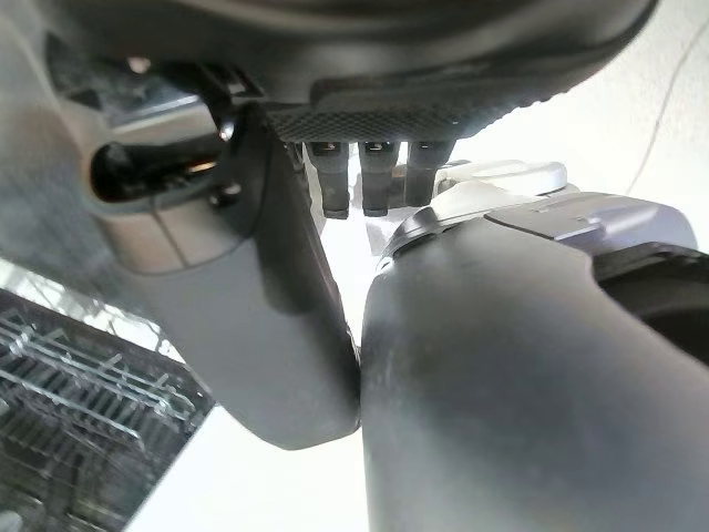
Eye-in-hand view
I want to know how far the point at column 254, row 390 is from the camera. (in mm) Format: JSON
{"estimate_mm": 72}
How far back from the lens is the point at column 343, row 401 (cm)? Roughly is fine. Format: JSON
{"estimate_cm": 8}
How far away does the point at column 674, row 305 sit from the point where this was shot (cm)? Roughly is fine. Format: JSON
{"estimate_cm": 6}
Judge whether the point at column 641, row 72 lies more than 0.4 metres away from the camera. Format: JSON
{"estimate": true}
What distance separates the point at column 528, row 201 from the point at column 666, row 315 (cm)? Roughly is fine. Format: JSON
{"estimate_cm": 7}
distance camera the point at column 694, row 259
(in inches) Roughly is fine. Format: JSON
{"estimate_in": 3}
